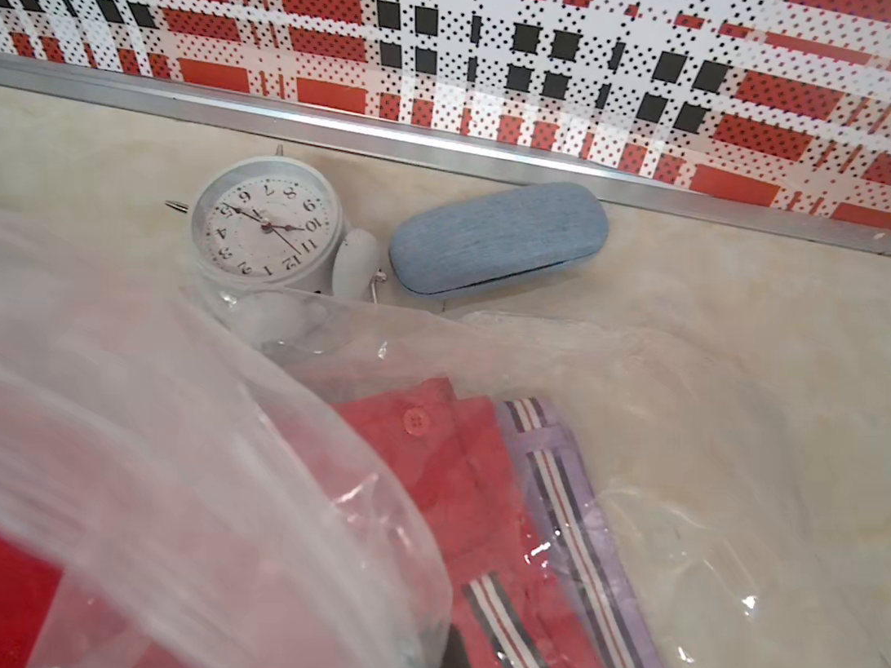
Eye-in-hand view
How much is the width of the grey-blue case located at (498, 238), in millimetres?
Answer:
Approximately 67 mm.
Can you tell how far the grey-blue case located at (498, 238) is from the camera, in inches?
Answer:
About 16.3 in from the camera.
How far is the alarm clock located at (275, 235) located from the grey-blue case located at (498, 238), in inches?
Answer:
That's roughly 6.4 in.
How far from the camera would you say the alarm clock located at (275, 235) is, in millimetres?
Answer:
380 mm or so.
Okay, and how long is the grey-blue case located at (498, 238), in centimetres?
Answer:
I'd say 17.1 cm.
